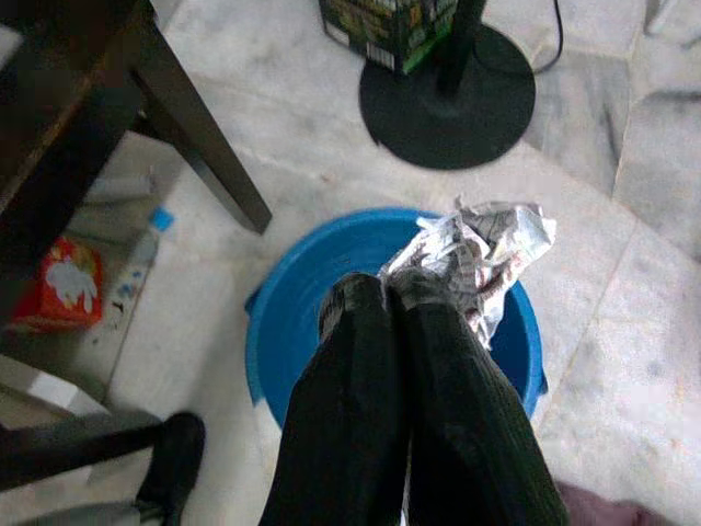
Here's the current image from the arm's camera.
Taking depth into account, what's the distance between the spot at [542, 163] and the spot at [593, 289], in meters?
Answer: Around 0.206 m, point to point.
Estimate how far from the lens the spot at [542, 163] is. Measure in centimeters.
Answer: 69.6 cm or so.
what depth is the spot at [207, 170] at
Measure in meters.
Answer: Roughly 0.464 m from the viewpoint.
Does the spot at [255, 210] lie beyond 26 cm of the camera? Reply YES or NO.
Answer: YES.
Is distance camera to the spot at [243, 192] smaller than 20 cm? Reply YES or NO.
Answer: NO.
